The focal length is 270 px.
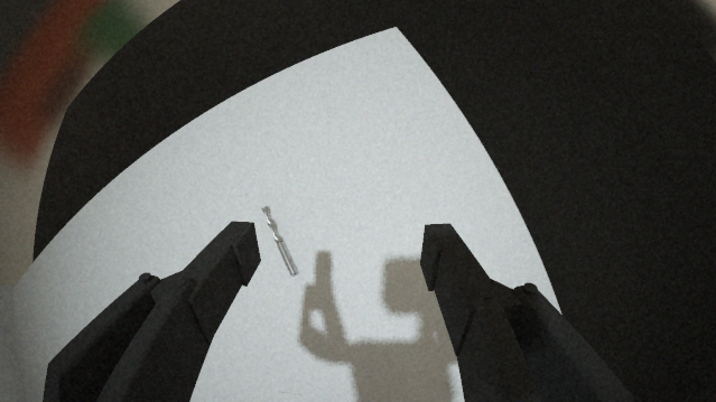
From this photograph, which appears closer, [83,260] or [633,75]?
[83,260]

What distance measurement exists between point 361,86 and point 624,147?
1496mm

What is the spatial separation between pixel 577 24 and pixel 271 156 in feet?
7.322

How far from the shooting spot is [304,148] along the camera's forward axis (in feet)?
0.952

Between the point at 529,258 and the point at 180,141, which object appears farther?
the point at 180,141

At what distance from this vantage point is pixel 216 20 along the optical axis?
1.970 meters

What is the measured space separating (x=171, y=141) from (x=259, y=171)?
19.5 cm

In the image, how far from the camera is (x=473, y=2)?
1.398 metres

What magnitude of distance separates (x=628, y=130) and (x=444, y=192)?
157.7 cm

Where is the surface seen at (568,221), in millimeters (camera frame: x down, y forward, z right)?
(83, 896, 864)

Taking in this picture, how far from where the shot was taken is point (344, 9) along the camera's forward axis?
5.172 ft

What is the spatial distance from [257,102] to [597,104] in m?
1.621

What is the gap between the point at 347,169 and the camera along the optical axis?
0.271 m

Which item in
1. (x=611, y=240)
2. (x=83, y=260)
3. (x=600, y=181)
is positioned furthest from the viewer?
(x=600, y=181)

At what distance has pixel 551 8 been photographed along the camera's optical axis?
1287 mm

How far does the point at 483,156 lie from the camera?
0.248m

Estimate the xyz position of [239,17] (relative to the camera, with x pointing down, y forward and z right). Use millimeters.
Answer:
(-1606, 1873, -1040)

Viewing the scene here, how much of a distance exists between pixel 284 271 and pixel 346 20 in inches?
69.92

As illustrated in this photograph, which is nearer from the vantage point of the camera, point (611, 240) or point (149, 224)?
point (149, 224)

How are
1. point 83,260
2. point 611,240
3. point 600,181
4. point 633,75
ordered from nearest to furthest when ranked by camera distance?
point 83,260, point 611,240, point 600,181, point 633,75

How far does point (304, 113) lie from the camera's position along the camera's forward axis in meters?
0.307

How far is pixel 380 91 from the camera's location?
0.971 feet

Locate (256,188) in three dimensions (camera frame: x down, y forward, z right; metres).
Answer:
(-0.013, 0.287, -0.112)
